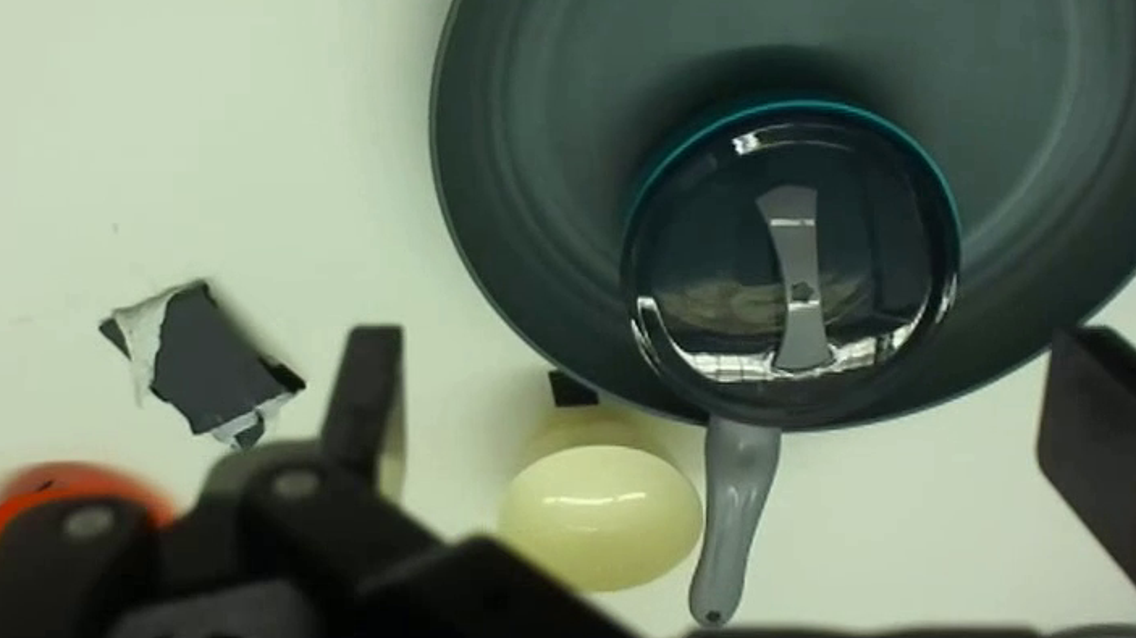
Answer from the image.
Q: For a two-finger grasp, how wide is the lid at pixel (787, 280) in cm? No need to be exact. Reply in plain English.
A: The breadth of the lid at pixel (787, 280) is about 11 centimetres.
